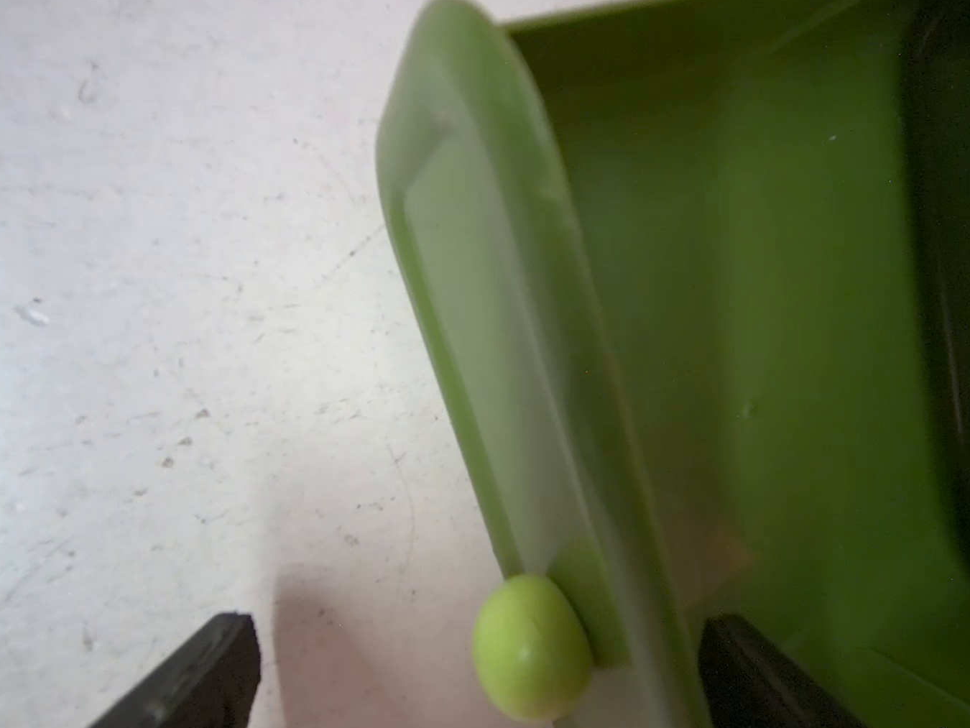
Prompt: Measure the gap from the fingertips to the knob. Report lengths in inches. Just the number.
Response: 0.4

